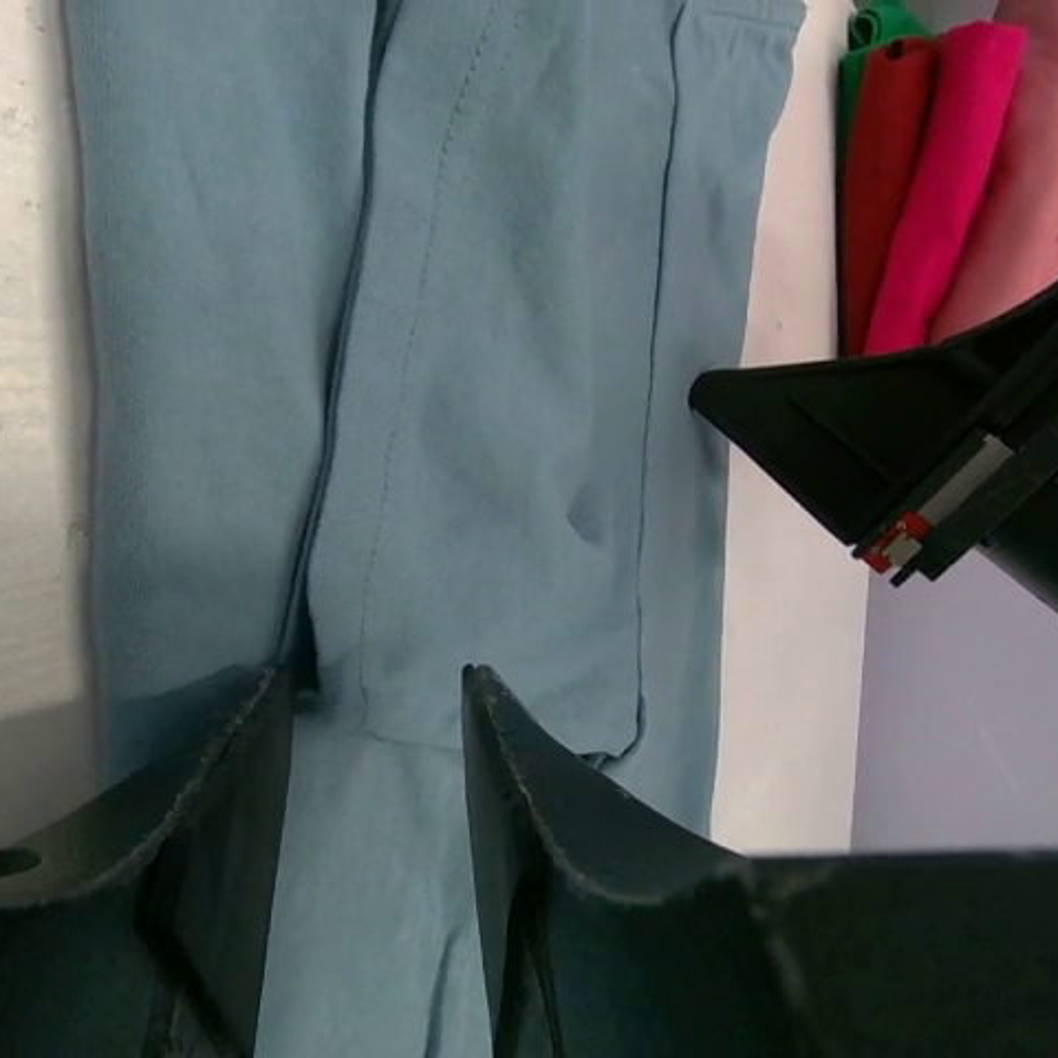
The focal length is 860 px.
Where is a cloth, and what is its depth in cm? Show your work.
Pixel: (977, 65)
Endpoints: (911, 183), (980, 200)
Size in the image = sqrt((980 - 911)^2 + (200 - 183)^2) = 71 px
Real size: about 3.6 cm
Distance = focal length * real size / size in the image = 860 * 3.6 / 71 = 43.6 cm
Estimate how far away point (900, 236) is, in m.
0.469
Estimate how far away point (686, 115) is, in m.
0.275
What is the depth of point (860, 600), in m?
0.645
